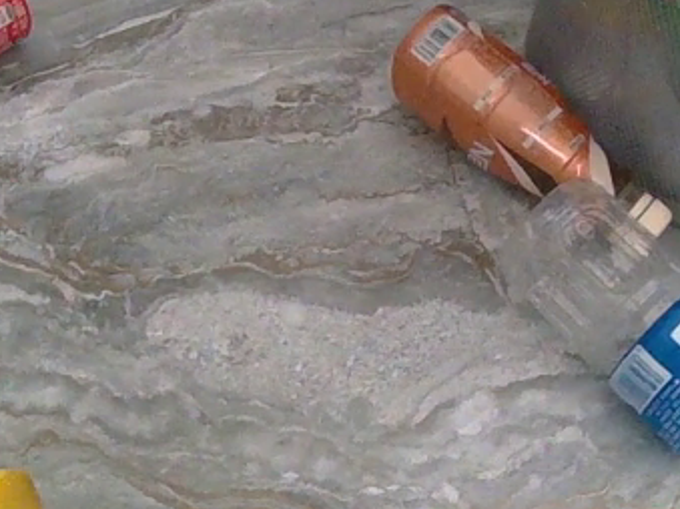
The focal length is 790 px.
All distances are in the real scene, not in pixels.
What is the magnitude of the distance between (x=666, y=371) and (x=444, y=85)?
17.6cm

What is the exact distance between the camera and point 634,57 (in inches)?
14.10

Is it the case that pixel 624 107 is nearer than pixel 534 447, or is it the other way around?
pixel 534 447

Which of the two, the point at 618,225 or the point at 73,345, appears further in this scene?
the point at 73,345

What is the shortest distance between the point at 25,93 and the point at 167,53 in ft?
0.261

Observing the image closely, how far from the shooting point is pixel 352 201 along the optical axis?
1.336 feet

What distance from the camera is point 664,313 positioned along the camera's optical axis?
0.309m

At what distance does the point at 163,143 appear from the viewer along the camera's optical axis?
0.421 m

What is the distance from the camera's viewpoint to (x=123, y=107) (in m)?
0.435

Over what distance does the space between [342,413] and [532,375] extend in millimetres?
88

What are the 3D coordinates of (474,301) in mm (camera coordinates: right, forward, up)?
(65, 376, -23)

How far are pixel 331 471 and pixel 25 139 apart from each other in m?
0.234

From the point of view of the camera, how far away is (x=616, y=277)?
317mm

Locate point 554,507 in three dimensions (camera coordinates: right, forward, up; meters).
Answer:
(0.088, 0.320, -0.104)

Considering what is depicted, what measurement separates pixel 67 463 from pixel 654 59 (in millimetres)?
306

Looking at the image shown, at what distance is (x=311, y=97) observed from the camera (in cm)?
44.9

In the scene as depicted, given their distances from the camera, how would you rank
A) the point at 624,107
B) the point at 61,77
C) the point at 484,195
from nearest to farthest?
1. the point at 624,107
2. the point at 484,195
3. the point at 61,77

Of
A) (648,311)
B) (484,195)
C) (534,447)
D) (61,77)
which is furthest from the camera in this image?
(61,77)

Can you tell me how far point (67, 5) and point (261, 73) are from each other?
0.421ft

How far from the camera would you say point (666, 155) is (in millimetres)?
378

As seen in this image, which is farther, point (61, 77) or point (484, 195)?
point (61, 77)

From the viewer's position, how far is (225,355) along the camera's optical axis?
35.2 centimetres

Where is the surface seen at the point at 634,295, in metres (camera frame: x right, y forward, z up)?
(0.121, 0.314, -0.017)
